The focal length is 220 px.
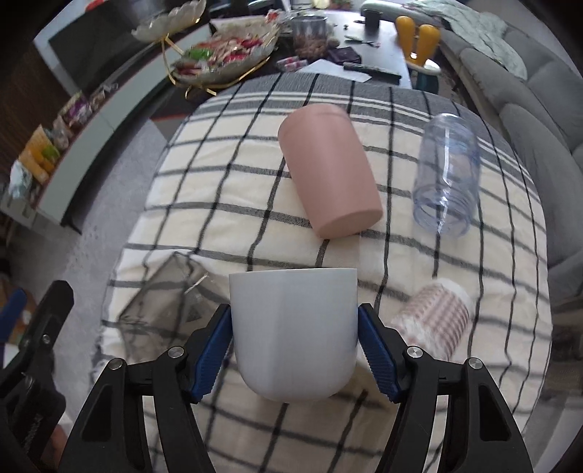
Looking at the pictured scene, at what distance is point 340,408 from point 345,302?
0.396 ft

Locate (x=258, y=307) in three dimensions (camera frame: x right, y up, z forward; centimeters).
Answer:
(-1.5, -2.4, 9.0)

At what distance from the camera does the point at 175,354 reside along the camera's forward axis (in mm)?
69

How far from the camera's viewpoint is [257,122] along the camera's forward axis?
25.6 centimetres

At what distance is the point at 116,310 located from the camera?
0.194 metres

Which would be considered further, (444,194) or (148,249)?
(148,249)

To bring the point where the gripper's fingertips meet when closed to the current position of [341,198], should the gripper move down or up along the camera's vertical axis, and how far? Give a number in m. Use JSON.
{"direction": "up", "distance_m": 0.073}

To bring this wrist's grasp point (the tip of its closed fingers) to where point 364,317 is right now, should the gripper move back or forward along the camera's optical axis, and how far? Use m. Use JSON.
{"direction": "back", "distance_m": 0.030}

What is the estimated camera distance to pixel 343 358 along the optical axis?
91 millimetres

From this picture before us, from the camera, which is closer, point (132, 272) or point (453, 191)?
point (453, 191)

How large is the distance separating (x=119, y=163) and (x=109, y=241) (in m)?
0.563

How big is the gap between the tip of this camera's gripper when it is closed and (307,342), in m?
0.043

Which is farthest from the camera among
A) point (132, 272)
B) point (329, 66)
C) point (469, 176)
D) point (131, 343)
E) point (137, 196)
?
point (137, 196)

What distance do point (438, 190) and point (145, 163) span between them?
130.2 centimetres

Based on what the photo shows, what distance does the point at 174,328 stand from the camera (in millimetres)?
179

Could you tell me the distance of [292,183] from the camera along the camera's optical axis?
219 mm

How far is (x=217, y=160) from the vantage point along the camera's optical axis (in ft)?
0.789

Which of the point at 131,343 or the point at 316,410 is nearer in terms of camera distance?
the point at 316,410

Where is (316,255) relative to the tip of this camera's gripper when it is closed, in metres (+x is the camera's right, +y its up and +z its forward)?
(0.017, 0.032, 0.061)

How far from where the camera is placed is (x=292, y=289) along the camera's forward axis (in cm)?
8.8

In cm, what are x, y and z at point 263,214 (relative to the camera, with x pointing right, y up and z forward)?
(-3.0, 3.4, 21.0)

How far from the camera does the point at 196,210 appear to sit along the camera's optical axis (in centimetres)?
22.0

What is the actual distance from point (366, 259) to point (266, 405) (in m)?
0.152

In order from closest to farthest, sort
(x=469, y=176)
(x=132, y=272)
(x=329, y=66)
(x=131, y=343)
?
(x=469, y=176) < (x=131, y=343) < (x=132, y=272) < (x=329, y=66)

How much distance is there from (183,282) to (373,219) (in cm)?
17.4

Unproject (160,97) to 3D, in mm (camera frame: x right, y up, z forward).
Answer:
(-1048, 1193, 1203)

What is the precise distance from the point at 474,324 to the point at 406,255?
10.3 centimetres
